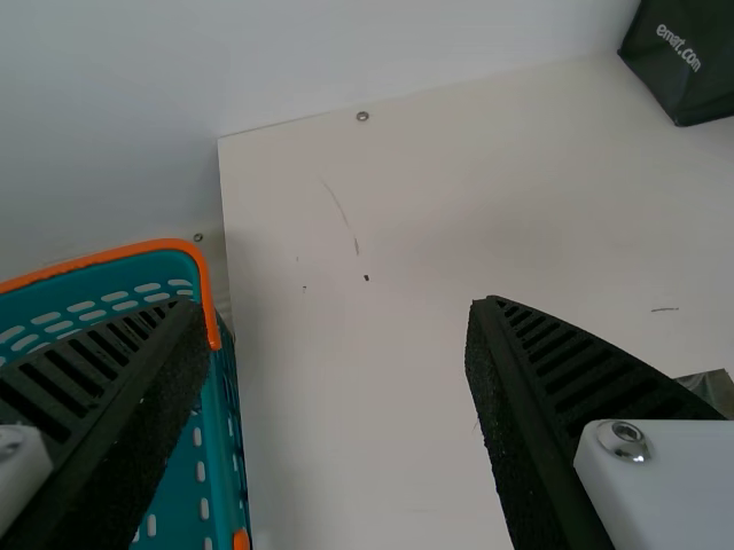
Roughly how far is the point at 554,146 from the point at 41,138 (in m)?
0.534

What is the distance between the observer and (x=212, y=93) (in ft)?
1.516

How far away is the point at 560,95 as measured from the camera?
500 millimetres

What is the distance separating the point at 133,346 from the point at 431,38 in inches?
18.31

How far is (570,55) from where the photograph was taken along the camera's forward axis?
0.522m

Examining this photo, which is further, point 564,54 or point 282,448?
point 564,54

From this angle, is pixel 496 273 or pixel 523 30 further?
pixel 523 30

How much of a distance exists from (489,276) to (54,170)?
48.4cm

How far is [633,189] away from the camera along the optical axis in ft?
1.426

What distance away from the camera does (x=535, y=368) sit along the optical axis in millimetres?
91

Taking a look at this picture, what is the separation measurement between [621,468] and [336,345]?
0.333m

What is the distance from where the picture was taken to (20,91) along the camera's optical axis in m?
0.415

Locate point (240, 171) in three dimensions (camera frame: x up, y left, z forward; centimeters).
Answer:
(10.5, 13.8, 48.8)

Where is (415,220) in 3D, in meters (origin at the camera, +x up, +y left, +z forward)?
(0.046, -0.048, 0.440)

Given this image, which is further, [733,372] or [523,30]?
[523,30]

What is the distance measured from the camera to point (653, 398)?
0.260 feet

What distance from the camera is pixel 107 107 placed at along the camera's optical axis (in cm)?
44.8

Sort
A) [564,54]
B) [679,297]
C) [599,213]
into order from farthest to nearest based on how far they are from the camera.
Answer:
[564,54] > [599,213] > [679,297]

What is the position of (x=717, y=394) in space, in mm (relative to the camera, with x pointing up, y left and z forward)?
(-98, -271, 342)

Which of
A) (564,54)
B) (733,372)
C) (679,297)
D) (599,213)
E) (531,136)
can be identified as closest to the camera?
(733,372)

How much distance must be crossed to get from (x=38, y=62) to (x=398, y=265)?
1.221 feet

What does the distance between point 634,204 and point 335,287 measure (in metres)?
0.298

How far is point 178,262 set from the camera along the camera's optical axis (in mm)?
396
